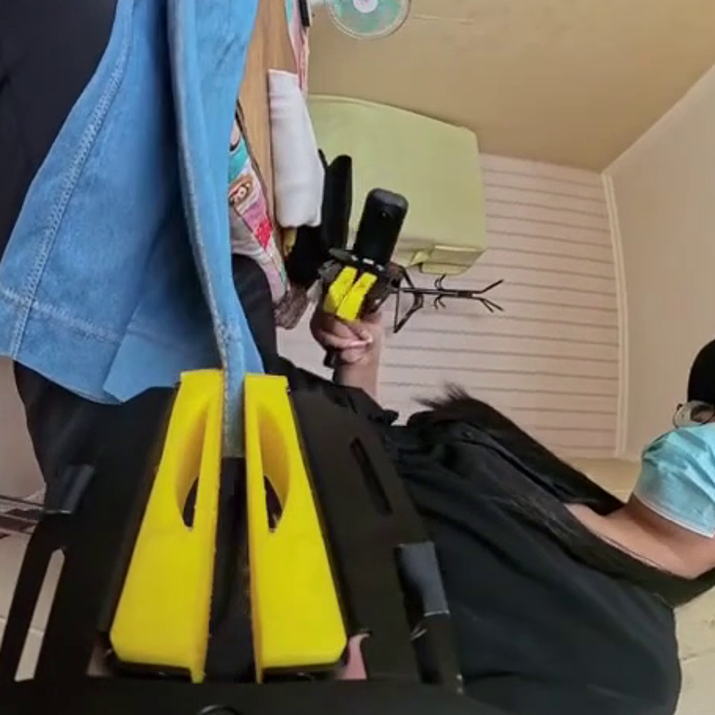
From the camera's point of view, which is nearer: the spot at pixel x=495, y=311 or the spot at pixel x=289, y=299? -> The spot at pixel x=289, y=299
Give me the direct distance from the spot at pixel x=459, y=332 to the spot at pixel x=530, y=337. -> Roughly 0.64 metres
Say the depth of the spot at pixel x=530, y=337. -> Roughly 3.75 metres
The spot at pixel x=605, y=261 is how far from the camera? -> Roughly 3.87 metres
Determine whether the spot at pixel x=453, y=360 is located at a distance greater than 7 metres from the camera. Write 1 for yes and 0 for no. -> 0
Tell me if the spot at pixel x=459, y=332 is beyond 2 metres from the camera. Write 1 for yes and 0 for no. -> 1
